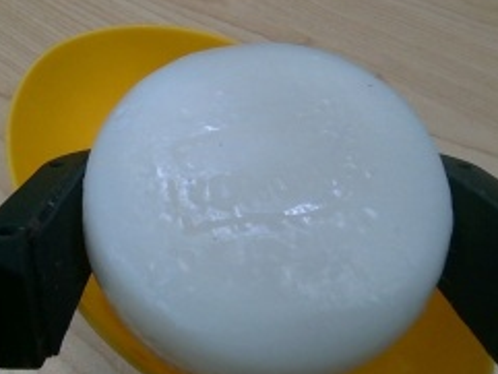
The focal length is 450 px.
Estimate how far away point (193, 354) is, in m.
0.067
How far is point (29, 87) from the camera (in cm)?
10.5
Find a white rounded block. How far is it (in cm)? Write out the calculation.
Location: (267, 199)
Edge pixels: (87, 233), (450, 200)
Span in the image = √((450 - 87)² + (233 - 200)²) = 364 px
Real span ≈ 6.3 cm
Distance from the camera = focal length · real span / span in the image = 450 · 6.3 / 364 = 7.8 cm
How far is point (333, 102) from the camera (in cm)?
8.1
